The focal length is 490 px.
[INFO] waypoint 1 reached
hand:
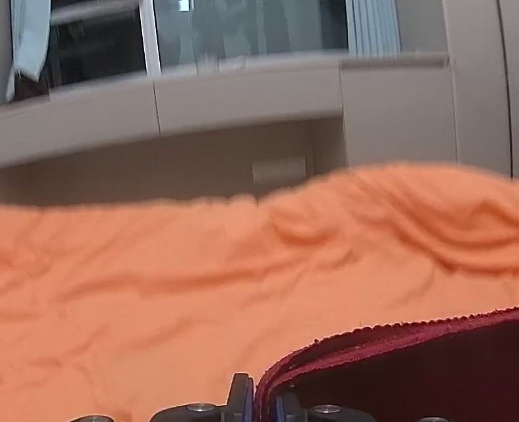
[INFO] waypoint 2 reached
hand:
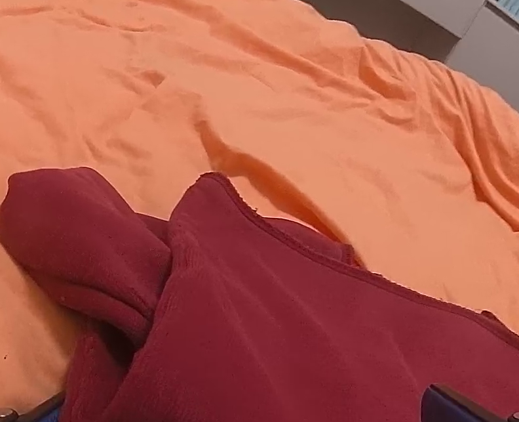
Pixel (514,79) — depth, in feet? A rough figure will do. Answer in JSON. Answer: {"value_ft": 5}
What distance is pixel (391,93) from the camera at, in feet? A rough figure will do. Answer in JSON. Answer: {"value_ft": 3}
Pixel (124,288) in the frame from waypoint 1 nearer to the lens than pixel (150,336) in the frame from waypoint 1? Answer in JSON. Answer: {"value": false}
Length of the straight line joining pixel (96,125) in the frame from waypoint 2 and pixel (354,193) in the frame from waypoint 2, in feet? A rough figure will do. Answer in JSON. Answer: {"value_ft": 1}
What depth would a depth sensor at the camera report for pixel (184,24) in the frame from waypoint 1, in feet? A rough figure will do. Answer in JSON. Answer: {"value_ft": 8}
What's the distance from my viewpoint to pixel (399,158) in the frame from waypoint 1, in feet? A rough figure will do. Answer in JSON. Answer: {"value_ft": 6}
